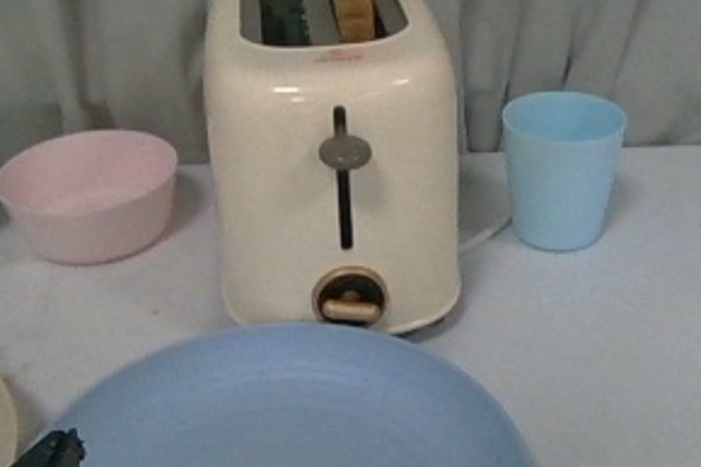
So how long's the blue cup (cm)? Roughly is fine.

11

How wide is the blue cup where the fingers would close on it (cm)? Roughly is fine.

6

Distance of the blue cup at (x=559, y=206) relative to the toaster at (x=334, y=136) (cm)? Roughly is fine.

19

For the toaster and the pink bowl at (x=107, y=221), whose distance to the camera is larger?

pink bowl

